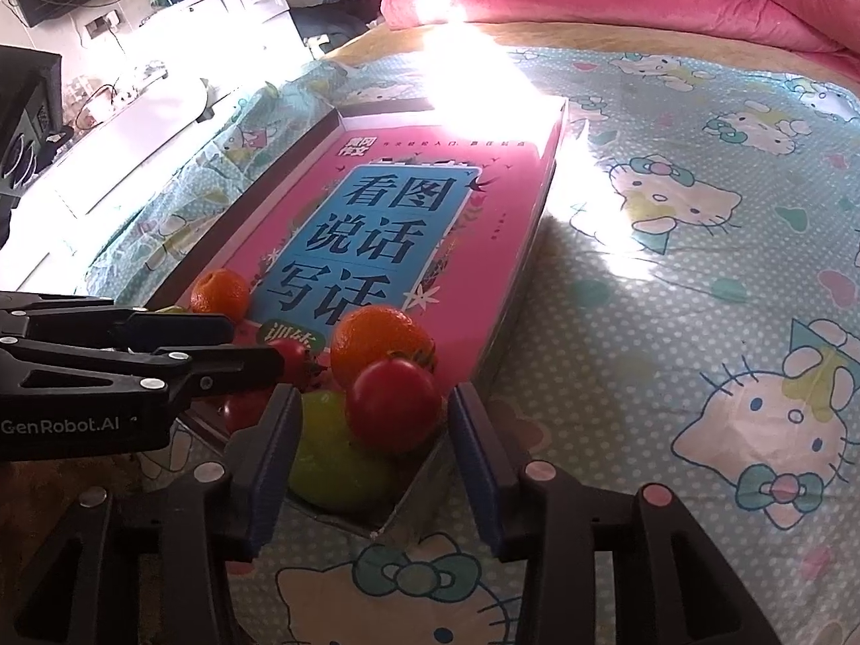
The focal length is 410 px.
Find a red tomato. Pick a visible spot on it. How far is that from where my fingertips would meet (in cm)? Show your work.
Where the fingertips would meet: at (381, 400), depth ≈ 12.9 cm
Red tomato: at (395, 403), depth ≈ 12.0 cm
Forward = object depth - fingertip depth = 12.0 - 12.9 = -0.9 cm
Right of the fingertips ≈ 0.4 cm
Down from the fingertips ≈ -0.2 cm
Straight-line distance = √(forward² + right² + down²) = √((-0.9)² + 0.4² + (-0.2)²) = 1.0 cm
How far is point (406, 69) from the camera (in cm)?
49.4
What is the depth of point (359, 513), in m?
0.126
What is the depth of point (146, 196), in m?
0.512
